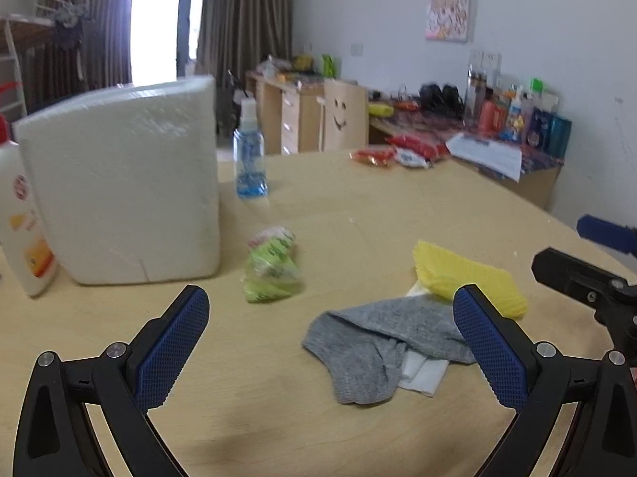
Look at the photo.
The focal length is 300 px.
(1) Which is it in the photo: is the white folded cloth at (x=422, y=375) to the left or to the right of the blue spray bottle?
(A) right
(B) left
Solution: A
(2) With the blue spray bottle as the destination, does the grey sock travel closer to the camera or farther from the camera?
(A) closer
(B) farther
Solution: B
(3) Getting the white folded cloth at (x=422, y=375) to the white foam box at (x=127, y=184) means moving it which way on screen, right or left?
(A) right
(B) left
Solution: B
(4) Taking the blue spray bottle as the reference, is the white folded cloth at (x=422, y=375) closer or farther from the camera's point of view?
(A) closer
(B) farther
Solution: A
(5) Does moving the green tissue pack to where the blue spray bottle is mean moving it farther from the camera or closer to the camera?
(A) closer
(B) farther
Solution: B
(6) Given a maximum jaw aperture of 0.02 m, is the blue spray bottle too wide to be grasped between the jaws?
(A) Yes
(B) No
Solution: A
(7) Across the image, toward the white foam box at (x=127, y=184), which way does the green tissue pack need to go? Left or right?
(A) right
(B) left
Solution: B
